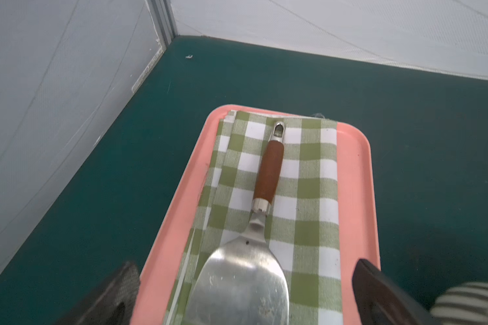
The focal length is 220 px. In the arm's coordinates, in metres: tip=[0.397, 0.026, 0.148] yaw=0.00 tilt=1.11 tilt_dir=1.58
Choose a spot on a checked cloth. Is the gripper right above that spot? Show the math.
Checked cloth: pixel (302, 220)
Where the gripper would land: (247, 300)
Gap right in the picture ≈ 0.057 m
Gap up in the picture ≈ 0.066 m
Picture right, in the arm's axes = (cos(yaw), sin(yaw)) = (cos(0.00), sin(0.00)) = (1.000, 0.000)
Picture up, in the arm's axes = (-sin(yaw), cos(yaw)) = (0.000, 1.000)
Move = gap right × picture right + gap up × picture up = 0.057 × (1.000, 0.000) + 0.066 × (0.000, 1.000) = (0.057, 0.066) m
Target = tip + move = (0.397, 0.026) + (0.057, 0.066) = (0.454, 0.092) m
Distance to move = √(0.057² + 0.066²) = 0.087 m
Lined up (within 0.02 m)? 0.087 ≥ 0.02, so no
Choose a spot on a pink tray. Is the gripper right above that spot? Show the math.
Pink tray: pixel (356, 203)
Where the gripper would land: (247, 300)
Gap right in the picture ≈ 0.125 m
Gap up in the picture ≈ 0.089 m
Picture right, in the arm's axes = (cos(yaw), sin(yaw)) = (cos(0.00), sin(0.00)) = (1.000, 0.000)
Picture up, in the arm's axes = (-sin(yaw), cos(yaw)) = (0.000, 1.000)
Move = gap right × picture right + gap up × picture up = 0.125 × (1.000, 0.000) + 0.089 × (0.000, 1.000) = (0.125, 0.089) m
Target = tip + move = (0.397, 0.026) + (0.125, 0.089) = (0.522, 0.115) m
Distance to move = √(0.125² + 0.089²) = 0.153 m
Lined up (within 0.02 m)? 0.153 ≥ 0.02, so no
